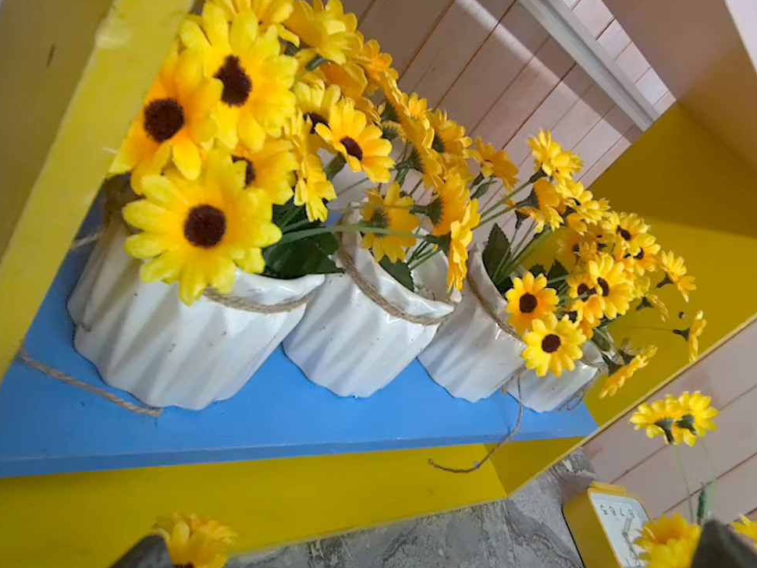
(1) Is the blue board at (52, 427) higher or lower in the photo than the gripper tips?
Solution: In the photo, the blue board at (52, 427) appears higher than the gripper tips.
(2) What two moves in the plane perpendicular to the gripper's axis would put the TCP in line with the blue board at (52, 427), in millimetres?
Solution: Go 143 mm to the left and 56 mm down.
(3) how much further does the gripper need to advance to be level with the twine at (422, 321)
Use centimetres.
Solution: 17.8 cm in the pointing direction.
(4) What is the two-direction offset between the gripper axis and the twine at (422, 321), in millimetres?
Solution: To line the gripper up with the twine at (422, 321) in its own frame, it should move 6 mm to the left and 73 mm down.
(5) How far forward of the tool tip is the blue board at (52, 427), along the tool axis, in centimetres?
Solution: Around 8.6 cm to go.
